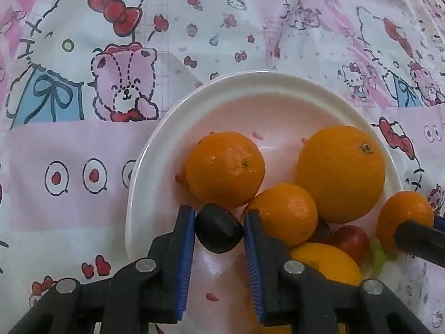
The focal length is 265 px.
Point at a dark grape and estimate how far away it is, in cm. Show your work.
Location: (218, 228)
Opposite edges: (201, 243), (231, 213)
Apparent size = sqrt((231 - 201)^2 + (243 - 213)^2) = 42 px
True size: about 1.9 cm
Distance = focal length * true size / apparent size = 265 * 1.9 / 42 = 12.0 cm
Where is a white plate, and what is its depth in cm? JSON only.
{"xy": [156, 149], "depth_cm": 13.7}
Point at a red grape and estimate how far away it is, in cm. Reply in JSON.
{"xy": [350, 239], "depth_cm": 15.0}
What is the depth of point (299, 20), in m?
0.22
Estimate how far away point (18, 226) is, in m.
0.11
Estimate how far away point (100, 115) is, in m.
0.14
